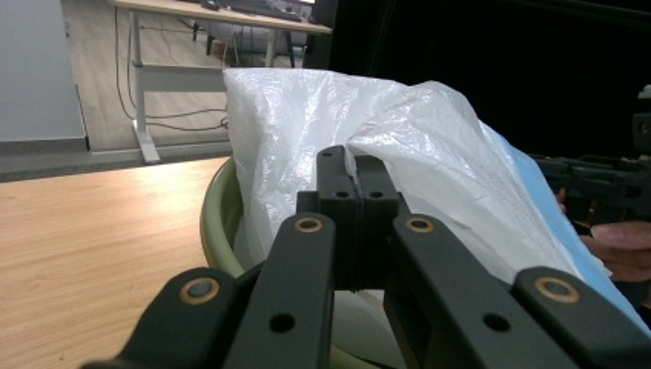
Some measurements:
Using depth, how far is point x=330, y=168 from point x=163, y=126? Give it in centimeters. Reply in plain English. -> The distance separating point x=330, y=168 and point x=163, y=126 is roughly 213.6 centimeters.
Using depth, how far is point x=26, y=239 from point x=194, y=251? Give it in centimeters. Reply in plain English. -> The distance separating point x=26, y=239 and point x=194, y=251 is roughly 17.6 centimeters.
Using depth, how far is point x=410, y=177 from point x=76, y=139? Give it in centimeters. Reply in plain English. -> The distance separating point x=410, y=177 and point x=76, y=139 is roughly 185.6 centimeters.
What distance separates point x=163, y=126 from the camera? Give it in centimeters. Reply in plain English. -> The range from the camera to point x=163, y=126 is 198.3 centimeters.
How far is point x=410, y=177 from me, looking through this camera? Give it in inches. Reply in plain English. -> In this image, the depth of point x=410, y=177 is roughly 5.1 inches.
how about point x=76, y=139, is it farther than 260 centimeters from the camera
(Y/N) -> N.
